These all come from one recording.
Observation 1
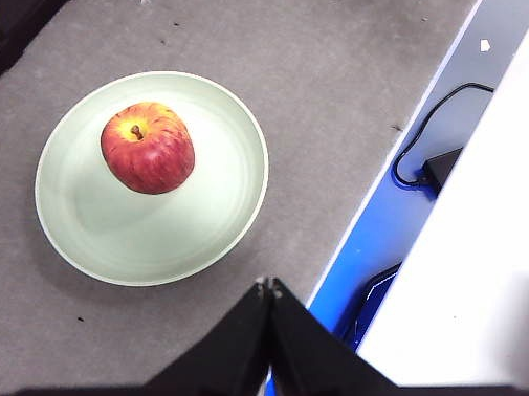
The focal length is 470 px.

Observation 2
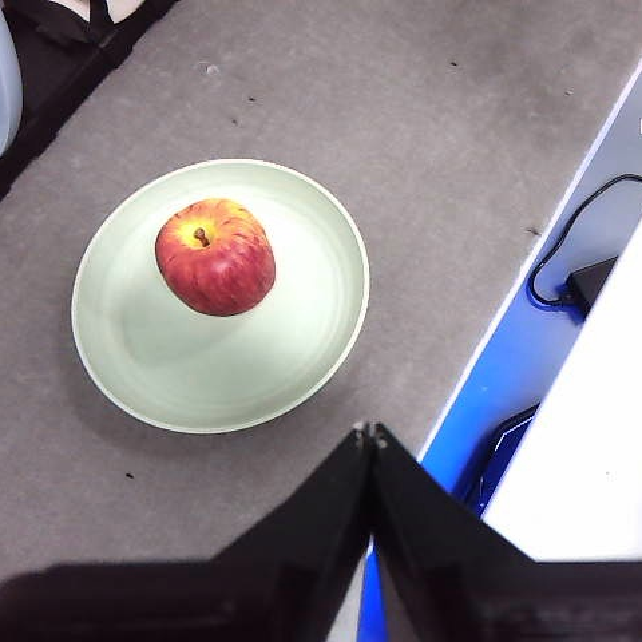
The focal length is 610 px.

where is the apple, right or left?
left
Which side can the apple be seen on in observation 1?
left
